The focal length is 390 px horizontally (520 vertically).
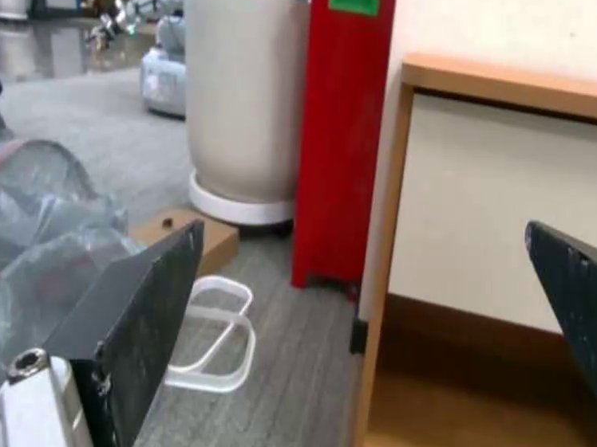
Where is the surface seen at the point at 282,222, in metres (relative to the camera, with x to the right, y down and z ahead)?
(-0.043, -0.001, 1.096)

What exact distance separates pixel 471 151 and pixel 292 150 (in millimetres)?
727

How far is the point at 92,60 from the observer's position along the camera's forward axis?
3.353 metres

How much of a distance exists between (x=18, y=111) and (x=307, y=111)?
1.810 metres

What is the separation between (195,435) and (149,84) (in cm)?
184.8

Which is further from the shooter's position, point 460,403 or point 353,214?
point 353,214

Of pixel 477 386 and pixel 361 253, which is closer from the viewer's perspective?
pixel 477 386

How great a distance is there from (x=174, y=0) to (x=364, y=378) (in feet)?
6.412

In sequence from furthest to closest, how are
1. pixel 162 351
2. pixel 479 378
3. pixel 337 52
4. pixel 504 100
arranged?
pixel 337 52 > pixel 479 378 > pixel 504 100 > pixel 162 351

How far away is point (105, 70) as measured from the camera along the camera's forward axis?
3160 mm

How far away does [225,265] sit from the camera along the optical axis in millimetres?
990

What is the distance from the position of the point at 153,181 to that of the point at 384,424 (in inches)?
43.79

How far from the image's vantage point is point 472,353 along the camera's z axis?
674 mm

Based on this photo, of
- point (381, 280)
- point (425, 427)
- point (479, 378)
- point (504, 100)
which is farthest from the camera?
point (479, 378)

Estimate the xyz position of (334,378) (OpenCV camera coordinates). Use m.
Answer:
(0.068, 0.214, 0.715)

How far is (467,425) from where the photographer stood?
1.791ft

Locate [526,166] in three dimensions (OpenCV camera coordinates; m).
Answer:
(0.189, -0.035, 0.310)

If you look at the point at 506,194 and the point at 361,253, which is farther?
the point at 361,253

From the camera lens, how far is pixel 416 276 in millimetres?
365

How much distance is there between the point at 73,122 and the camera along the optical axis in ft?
6.324

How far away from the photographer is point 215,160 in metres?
1.015

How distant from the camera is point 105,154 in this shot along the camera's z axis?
158.7 cm

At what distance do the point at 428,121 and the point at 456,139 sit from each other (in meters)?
0.026
